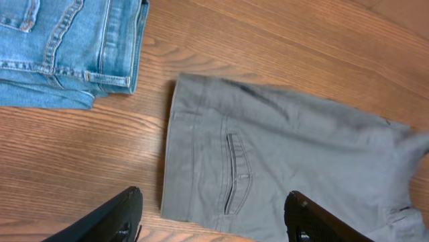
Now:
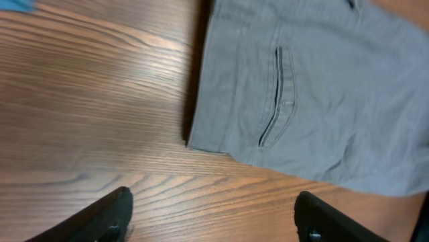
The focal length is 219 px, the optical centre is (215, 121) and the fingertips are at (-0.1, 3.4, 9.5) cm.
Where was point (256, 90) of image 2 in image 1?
[213, 167]
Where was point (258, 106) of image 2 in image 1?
[217, 180]
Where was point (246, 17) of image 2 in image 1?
[196, 117]
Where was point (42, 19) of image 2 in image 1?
[95, 113]
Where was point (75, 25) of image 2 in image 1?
[114, 115]
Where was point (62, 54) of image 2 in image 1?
[102, 134]
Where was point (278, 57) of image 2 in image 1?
[229, 141]
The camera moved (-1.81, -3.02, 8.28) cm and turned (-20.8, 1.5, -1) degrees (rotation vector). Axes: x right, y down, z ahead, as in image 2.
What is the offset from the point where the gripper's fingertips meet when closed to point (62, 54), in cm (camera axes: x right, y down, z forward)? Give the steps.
Same point in image 1: (102, 134)
Lens distortion: small, but the parallax is too slight for a reliable depth
Depth ≈ 20.8 cm
Right of the camera ≈ -14.8 cm
Down from the camera ≈ -6.5 cm
From the fingertips = (right, down, depth) - fingertips = (-14.8, -6.5, 20.8) - (-0.1, 3.4, 9.5) = (-14.7, -9.9, 11.3) cm
Is that point where the fingertips would close? no
